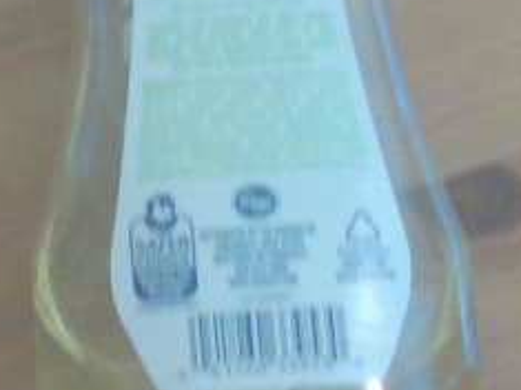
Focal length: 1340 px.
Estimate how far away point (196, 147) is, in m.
0.212
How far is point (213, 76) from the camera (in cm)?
21.7
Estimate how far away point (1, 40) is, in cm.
26.4
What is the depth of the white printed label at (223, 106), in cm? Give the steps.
Actual size ≈ 3.8 cm
Endpoints: (128, 114), (364, 96)
Apparent size = √((364 − 128)² + (114 − 96)²) = 237 px
Distance from the camera = focal length × actual size ÷ apparent size = 1340 × 3.8 ÷ 237 = 21.5 cm
